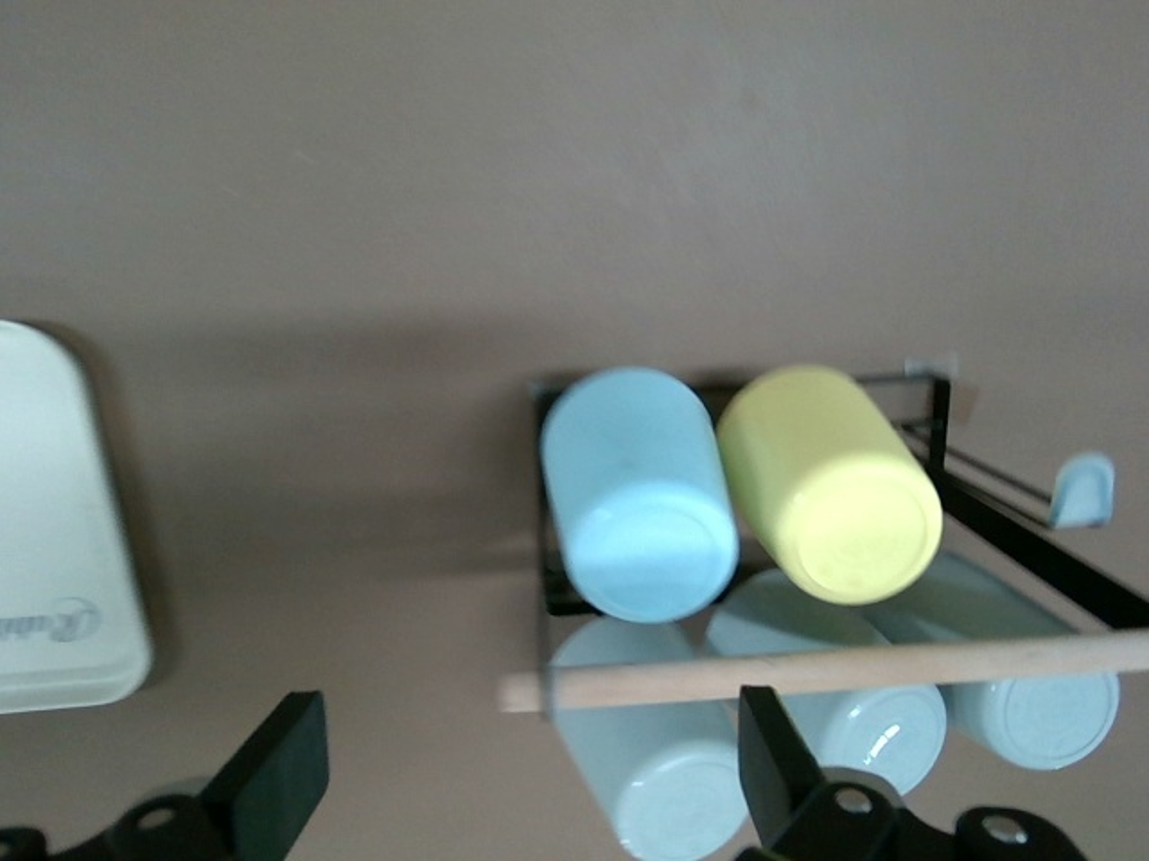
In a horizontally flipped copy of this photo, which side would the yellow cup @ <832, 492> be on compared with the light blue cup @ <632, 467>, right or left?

left

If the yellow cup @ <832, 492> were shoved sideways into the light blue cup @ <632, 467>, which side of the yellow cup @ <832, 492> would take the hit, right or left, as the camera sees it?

left

